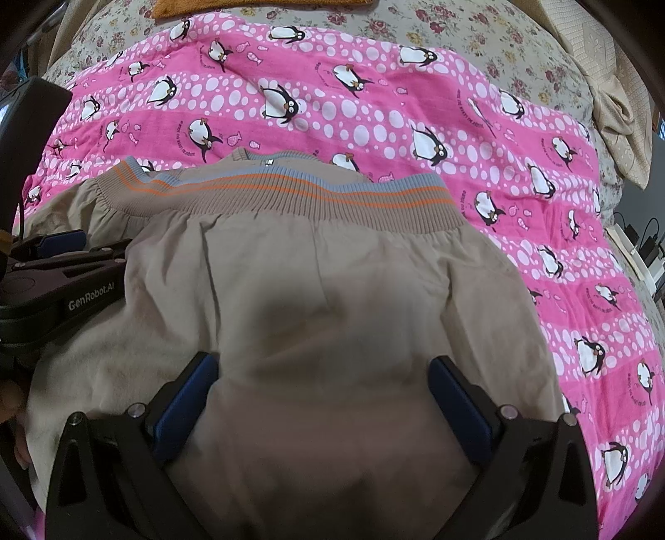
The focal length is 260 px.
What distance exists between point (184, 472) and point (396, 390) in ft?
0.292

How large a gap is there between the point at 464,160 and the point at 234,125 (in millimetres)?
284

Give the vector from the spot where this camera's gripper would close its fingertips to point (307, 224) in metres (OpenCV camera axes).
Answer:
(-0.009, -0.069, 0.012)

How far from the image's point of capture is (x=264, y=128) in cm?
25.4

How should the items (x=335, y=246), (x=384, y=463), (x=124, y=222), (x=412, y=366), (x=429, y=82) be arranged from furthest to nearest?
1. (x=429, y=82)
2. (x=124, y=222)
3. (x=335, y=246)
4. (x=412, y=366)
5. (x=384, y=463)

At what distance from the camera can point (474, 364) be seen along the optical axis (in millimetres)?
103

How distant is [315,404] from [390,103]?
315mm

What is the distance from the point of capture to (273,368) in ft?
0.310

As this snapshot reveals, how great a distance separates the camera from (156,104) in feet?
0.756

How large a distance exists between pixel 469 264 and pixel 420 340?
7.0 centimetres

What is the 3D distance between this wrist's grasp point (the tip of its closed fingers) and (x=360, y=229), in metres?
0.076

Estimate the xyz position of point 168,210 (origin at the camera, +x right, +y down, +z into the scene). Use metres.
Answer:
(-0.104, -0.050, 0.146)

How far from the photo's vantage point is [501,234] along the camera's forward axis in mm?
267

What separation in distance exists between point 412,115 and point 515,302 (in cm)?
25.0

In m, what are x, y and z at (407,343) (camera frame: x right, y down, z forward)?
(0.038, 0.027, 0.107)

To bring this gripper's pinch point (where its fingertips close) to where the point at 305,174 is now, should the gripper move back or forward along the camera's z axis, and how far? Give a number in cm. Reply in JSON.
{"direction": "forward", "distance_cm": 4.3}

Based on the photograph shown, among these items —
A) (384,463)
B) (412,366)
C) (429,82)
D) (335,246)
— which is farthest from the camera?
(429,82)

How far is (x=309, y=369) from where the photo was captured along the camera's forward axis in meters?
0.095

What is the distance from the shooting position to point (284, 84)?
0.227m

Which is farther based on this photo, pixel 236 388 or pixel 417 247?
pixel 417 247

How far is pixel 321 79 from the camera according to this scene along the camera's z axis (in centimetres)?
23.4

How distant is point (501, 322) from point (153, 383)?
172 millimetres

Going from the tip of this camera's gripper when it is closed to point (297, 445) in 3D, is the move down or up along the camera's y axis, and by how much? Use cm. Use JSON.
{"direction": "down", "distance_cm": 2.2}

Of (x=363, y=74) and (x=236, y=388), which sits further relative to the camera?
(x=363, y=74)

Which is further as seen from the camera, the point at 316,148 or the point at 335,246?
the point at 316,148

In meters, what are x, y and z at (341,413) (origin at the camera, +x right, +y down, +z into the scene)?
(0.007, 0.050, 0.090)

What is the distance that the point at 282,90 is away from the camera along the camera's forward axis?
0.230 metres
